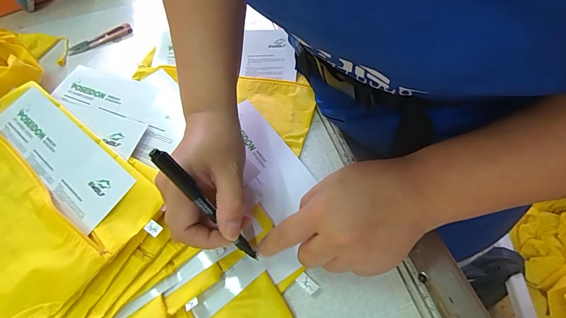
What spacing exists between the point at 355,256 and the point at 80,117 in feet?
1.087

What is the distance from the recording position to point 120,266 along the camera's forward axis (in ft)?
0.940

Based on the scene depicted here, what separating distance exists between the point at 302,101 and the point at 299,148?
71mm

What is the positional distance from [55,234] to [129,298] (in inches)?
3.71

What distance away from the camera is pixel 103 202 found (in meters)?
0.312

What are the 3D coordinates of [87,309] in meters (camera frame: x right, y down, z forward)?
(-0.160, 0.123, 0.271)

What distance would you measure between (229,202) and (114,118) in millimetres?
205

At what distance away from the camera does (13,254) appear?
298 millimetres

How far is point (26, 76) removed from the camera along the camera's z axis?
0.430m

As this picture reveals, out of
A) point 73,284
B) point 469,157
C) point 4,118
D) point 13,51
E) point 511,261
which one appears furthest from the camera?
point 511,261

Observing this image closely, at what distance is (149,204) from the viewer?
11.83 inches

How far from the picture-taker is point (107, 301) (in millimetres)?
270

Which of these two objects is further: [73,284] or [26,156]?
[26,156]

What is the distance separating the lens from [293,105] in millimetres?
404

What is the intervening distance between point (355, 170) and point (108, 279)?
22.7cm

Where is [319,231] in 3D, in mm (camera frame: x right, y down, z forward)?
(27, 53, 241)

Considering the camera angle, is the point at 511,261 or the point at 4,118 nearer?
the point at 4,118

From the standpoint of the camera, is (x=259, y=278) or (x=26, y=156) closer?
(x=259, y=278)

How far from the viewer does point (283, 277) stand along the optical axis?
283mm

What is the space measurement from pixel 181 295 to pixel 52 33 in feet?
1.747

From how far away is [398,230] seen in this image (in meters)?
0.238

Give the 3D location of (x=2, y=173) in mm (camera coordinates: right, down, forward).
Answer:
(-292, 15, 345)

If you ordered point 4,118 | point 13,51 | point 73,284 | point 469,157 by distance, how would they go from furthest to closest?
point 13,51
point 4,118
point 73,284
point 469,157
